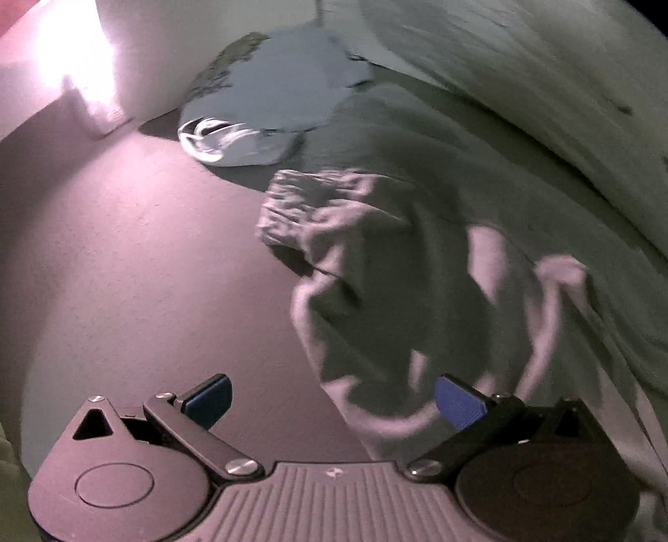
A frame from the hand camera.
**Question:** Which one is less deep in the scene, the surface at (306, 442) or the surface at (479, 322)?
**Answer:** The surface at (306, 442)

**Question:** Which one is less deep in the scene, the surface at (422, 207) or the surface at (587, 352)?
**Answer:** The surface at (587, 352)

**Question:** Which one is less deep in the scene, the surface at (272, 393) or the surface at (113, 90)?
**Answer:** The surface at (272, 393)

